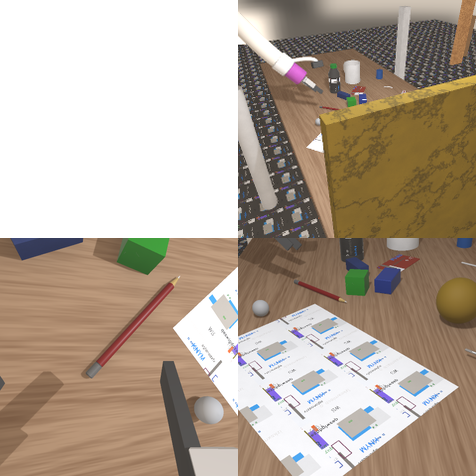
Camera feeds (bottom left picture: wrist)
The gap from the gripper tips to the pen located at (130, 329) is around 8 centimeters.
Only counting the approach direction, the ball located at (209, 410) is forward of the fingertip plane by 3 centimeters.
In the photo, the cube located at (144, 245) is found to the right of the gripper.
